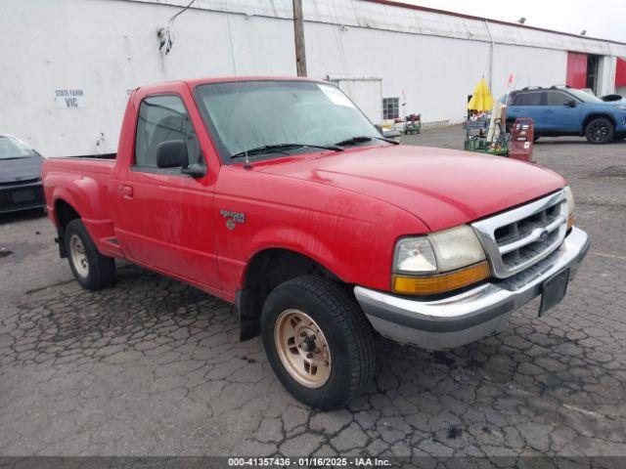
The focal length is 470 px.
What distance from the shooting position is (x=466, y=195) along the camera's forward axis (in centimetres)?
235

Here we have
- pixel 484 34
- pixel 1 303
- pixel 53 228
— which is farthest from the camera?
pixel 484 34

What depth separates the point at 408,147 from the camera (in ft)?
12.0

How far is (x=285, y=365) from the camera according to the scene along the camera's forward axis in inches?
112

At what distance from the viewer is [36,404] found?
2998mm

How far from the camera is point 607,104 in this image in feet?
47.1

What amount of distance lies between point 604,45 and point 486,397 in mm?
47888

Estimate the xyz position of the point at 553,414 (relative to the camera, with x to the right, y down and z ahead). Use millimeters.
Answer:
(1314, 987, 2592)

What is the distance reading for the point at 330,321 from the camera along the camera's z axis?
242 cm

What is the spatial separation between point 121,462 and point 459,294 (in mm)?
1907

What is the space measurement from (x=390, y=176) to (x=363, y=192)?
0.31 m

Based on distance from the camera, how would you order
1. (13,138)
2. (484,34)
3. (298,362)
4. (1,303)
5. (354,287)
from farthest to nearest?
(484,34) → (13,138) → (1,303) → (298,362) → (354,287)

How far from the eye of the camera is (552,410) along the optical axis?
2.62 metres

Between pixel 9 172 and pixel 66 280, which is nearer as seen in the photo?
pixel 66 280

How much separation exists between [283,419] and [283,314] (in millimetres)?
600

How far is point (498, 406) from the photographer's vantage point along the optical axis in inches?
106

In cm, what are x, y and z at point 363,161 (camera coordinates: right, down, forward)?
(31, -45, 295)

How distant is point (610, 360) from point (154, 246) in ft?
10.8

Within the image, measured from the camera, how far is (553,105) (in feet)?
50.0

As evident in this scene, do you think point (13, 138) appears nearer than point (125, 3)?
Yes

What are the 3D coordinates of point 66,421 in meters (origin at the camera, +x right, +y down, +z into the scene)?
(-1.46, 1.11, 2.80)

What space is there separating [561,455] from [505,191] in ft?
4.37

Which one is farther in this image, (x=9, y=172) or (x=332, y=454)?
(x=9, y=172)
